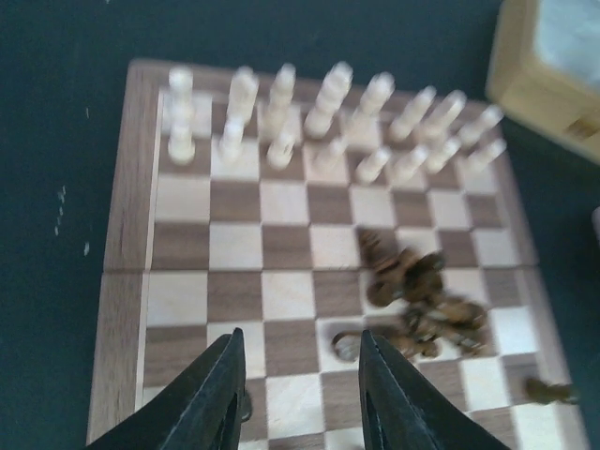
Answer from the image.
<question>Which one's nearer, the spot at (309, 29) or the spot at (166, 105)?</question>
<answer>the spot at (166, 105)</answer>
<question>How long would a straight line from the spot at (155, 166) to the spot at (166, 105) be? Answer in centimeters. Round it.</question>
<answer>roughly 4 cm</answer>
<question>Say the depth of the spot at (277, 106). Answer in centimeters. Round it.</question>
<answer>roughly 24 cm</answer>
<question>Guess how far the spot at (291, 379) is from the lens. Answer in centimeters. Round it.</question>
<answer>roughly 20 cm</answer>
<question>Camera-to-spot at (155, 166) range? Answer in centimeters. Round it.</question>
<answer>roughly 22 cm</answer>
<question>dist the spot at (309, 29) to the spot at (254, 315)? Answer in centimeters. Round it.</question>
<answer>roughly 26 cm</answer>
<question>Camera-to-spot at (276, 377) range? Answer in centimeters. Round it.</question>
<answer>roughly 20 cm</answer>
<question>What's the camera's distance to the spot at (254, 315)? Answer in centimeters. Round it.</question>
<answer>roughly 21 cm</answer>
